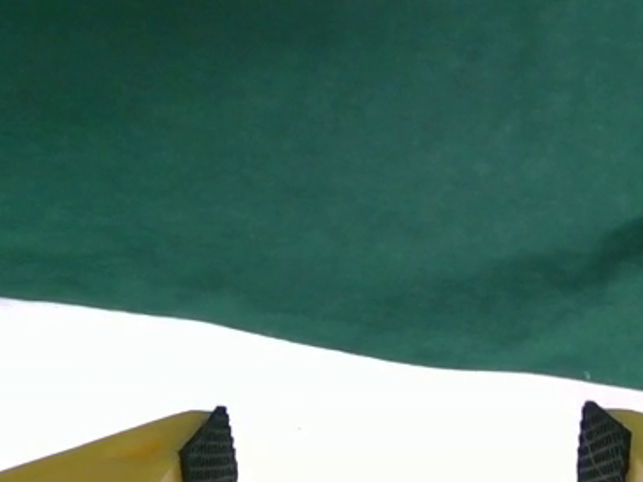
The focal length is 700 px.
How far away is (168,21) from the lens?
0.145m

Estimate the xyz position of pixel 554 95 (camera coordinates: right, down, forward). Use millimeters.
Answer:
(62, -38, 177)

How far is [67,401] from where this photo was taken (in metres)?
0.170

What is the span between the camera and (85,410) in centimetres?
17.2

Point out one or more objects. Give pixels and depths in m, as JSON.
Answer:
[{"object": "green hem", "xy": [360, 30], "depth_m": 0.157}]

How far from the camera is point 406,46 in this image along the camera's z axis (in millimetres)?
161

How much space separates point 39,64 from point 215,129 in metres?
0.037

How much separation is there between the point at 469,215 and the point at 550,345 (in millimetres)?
53

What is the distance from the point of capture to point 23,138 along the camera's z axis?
0.145 meters

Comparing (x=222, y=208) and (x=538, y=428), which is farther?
(x=538, y=428)

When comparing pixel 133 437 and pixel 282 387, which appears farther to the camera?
pixel 282 387

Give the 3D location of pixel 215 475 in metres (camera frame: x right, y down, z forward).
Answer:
(-0.013, 0.030, 0.092)

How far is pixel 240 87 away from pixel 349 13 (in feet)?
0.099

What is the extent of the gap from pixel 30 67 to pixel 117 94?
17 millimetres

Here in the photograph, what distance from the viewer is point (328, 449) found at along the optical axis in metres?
0.194

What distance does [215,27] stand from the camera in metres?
0.148

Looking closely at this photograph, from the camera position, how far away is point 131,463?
8.0cm

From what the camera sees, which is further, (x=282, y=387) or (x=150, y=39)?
(x=282, y=387)
